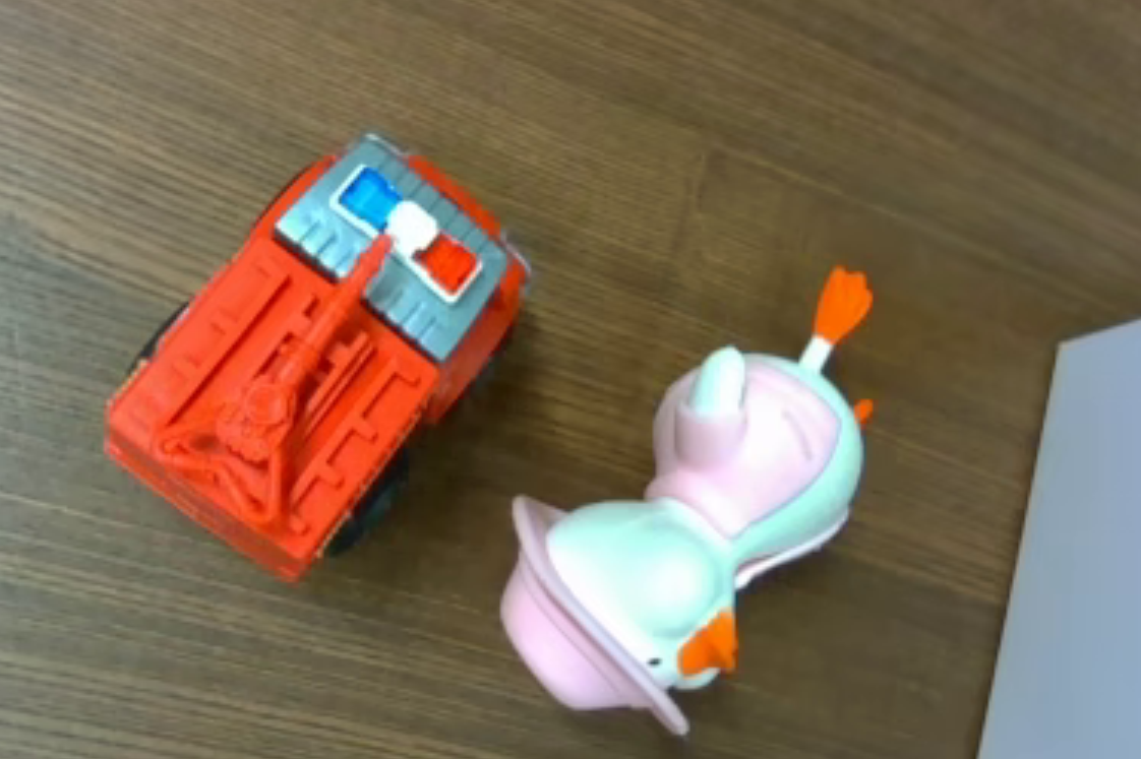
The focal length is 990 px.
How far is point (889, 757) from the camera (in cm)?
28.7
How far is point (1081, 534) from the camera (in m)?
0.282
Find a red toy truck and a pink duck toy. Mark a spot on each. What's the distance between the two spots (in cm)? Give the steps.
Red toy truck: at (318, 355), depth: about 17.9 cm
Pink duck toy: at (697, 538), depth: about 22.7 cm
Offset in the image plane: about 8.5 cm
Depth offset = 22.7 - 17.9 = 4.8 cm
Distance = sqrt(offset in the image plane^2 + depth offset^2) = sqrt(8.5^2 + 4.8^2) = 9.8 cm
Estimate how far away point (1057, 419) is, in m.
0.307
